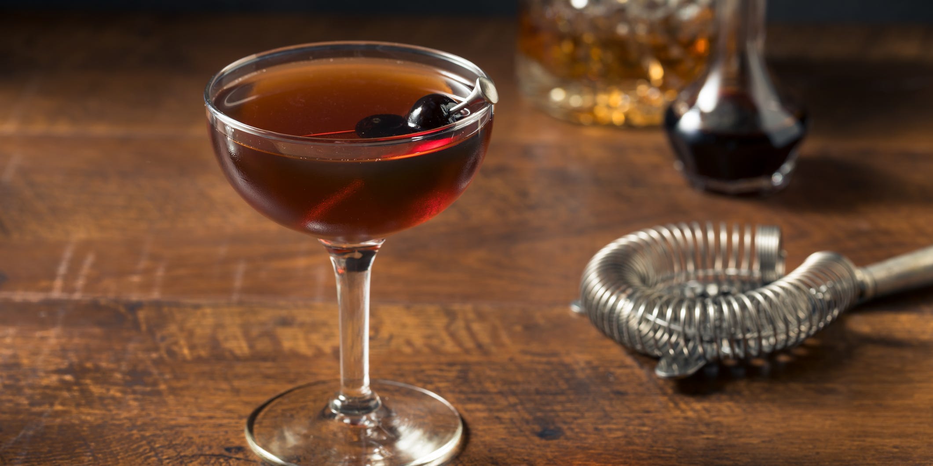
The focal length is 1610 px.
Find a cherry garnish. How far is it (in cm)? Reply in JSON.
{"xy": [420, 114], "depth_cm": 49.8}
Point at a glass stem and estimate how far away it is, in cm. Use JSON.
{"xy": [353, 325], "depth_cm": 54.5}
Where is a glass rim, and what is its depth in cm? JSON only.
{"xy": [344, 141], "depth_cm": 48.0}
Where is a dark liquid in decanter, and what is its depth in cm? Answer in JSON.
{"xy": [735, 143], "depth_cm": 72.6}
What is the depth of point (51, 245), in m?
0.678
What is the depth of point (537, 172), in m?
0.758
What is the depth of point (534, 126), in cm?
81.4
